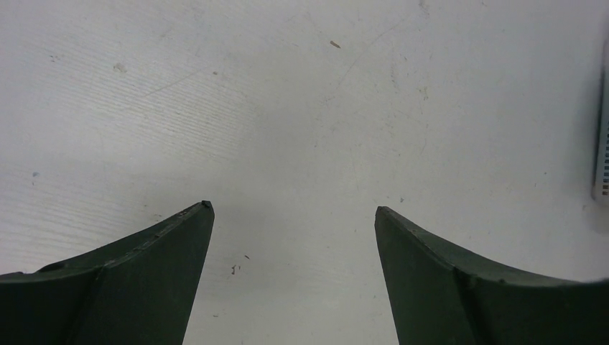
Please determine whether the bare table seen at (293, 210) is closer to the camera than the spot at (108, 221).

no

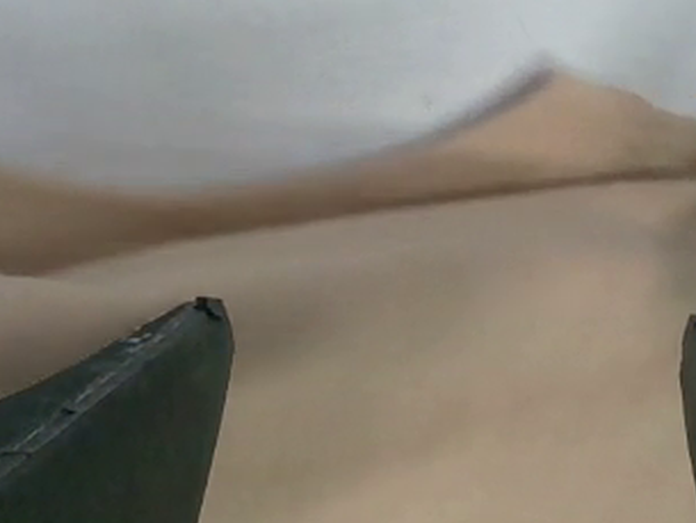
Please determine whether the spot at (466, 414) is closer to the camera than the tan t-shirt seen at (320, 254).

no

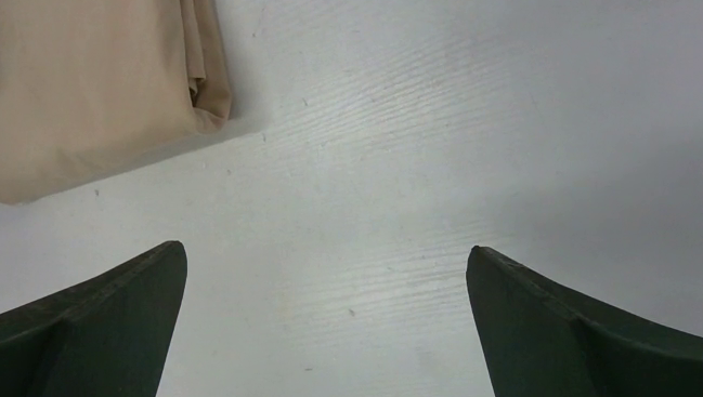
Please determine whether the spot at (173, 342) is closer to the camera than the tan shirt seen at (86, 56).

no

